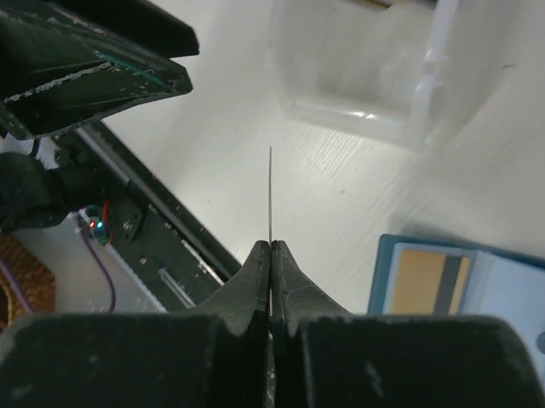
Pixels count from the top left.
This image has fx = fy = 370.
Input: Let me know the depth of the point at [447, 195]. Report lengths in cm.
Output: 29.6 cm
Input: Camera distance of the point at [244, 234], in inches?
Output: 16.4 in
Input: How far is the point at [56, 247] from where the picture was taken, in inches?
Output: 25.1 in
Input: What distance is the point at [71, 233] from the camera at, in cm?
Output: 60.4 cm
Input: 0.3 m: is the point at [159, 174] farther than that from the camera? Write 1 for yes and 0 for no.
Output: 1
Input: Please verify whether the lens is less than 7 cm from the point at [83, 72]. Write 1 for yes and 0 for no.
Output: 0
